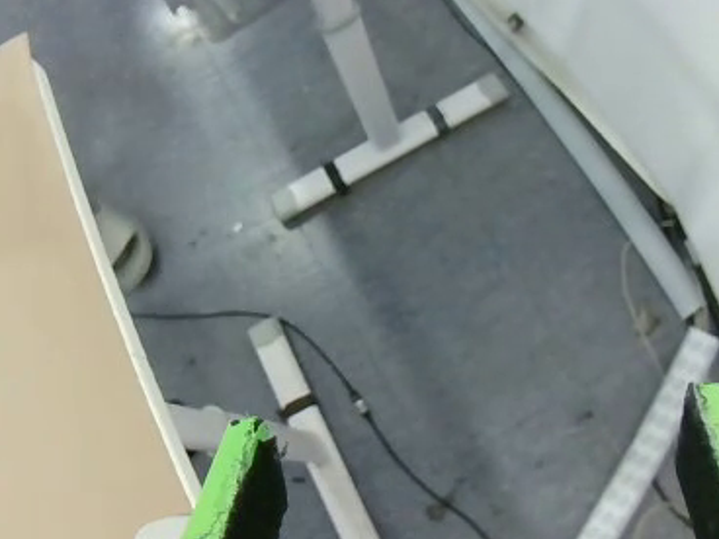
Q1. Let me know the depth of the spot at pixel <653, 168>. [metres] Roughly is fine. Tell me briefly.
A1. Looks like 1.1 meters.

Q2. Quick one: depth of the spot at pixel <264, 141> (metres)? Roughly is fine. Tell me briefly.
A2. The depth is 1.5 meters.

Q3. How far back from the lens is the spot at pixel <614, 520> (metres)? Roughly is fine. Tell me briefly.
A3. The depth is 1.1 meters.

Q4. Find the depth of the spot at pixel <217, 260>. [metres] Roughly is fine. Tell me briefly.
A4. I'd estimate 1.4 meters.

